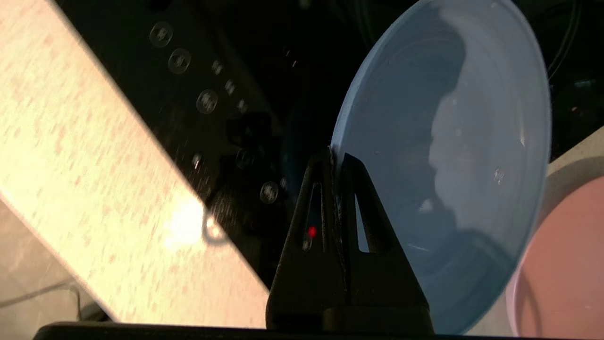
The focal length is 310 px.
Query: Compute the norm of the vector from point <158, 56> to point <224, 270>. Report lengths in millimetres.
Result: Around 155 mm
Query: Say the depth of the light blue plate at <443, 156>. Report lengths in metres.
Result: Around 0.20 m
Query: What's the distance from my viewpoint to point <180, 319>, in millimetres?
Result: Around 227 mm
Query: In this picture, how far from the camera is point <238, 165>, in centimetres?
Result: Around 22 cm
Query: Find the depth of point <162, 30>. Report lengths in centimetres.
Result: Around 20 cm
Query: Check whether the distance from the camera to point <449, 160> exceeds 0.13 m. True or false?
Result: True
